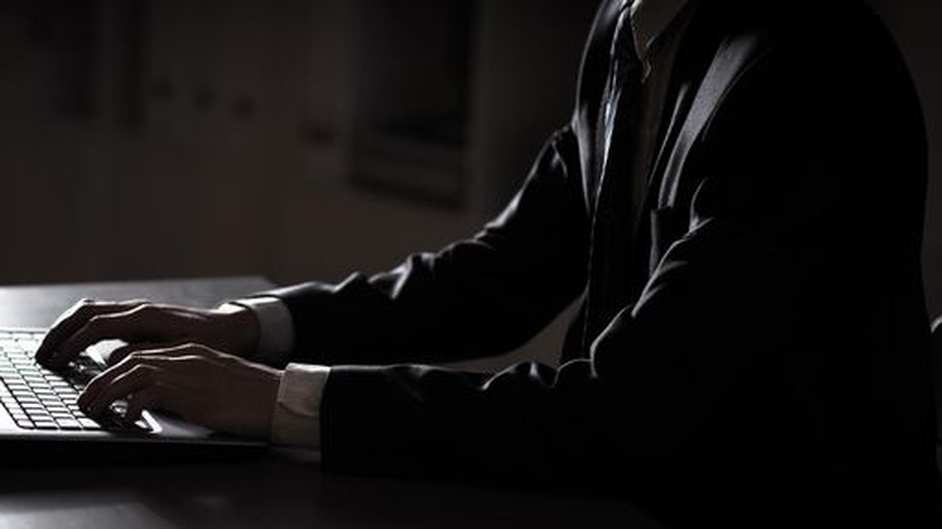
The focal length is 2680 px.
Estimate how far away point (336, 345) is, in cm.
256.0
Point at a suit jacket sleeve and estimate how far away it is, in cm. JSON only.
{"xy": [642, 340], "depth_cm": 211.9}
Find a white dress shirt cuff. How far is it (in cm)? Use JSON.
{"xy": [299, 406], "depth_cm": 216.4}
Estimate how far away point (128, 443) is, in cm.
211.7
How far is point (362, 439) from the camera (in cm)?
213.1
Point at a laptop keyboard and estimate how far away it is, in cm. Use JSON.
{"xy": [35, 382], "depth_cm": 227.4}
